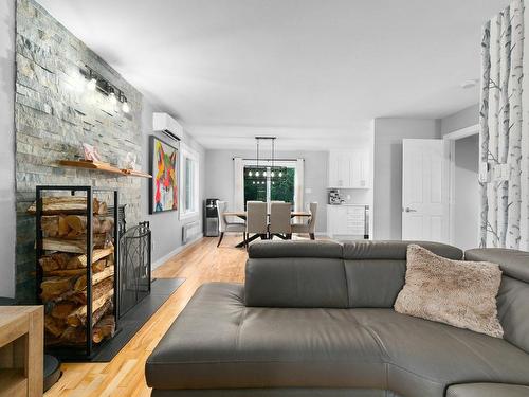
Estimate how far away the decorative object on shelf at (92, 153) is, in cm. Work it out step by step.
Endpoints: (82, 143), (101, 160)
Physical span ≈ 22.0 cm
Apparent span = sqrt((101 - 82)^2 + (160 - 143)^2) = 25 px
Focal length ≈ 300 px
Depth = focal length * physical span / apparent span = 300 * 22.0 / 25 = 264.0 cm
